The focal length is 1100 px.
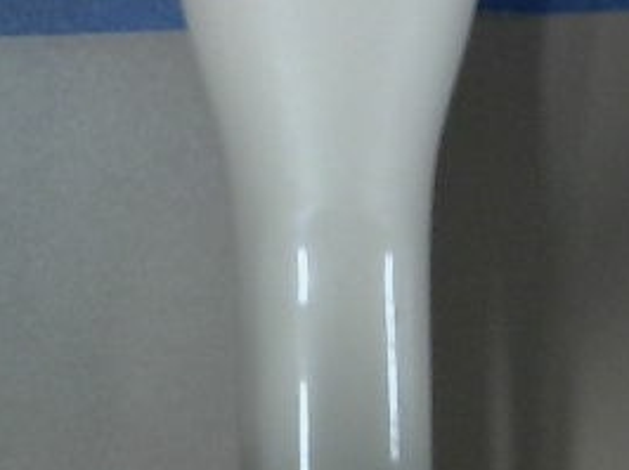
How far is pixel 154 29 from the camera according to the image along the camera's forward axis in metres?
0.17

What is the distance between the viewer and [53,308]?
7.64 inches

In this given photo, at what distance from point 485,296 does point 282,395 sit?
0.08 m

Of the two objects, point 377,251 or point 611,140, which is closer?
point 377,251

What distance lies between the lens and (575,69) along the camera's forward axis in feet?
0.59

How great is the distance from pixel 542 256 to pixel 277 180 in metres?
0.09

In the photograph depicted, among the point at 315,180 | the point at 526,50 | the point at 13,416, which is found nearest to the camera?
the point at 315,180

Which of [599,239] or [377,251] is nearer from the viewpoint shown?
[377,251]

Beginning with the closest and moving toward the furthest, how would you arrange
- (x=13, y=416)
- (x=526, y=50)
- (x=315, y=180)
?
(x=315, y=180) → (x=526, y=50) → (x=13, y=416)

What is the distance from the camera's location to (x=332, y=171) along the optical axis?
11.8 cm

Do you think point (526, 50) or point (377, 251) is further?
point (526, 50)

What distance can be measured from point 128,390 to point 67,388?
0.01 meters

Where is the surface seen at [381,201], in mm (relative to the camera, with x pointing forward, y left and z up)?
(120, -7, 4)

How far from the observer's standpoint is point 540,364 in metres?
0.20

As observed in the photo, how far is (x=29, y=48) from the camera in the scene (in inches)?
6.94

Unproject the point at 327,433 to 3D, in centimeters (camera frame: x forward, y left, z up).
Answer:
(12.3, -0.1, -2.2)

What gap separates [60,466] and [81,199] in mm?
55

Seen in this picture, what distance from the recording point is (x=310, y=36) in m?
0.11

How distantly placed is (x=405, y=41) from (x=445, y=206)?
0.245 feet

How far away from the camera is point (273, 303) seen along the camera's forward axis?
0.400ft

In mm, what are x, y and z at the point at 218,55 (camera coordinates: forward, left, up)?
(118, 10, 19)

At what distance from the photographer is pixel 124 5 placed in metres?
0.17
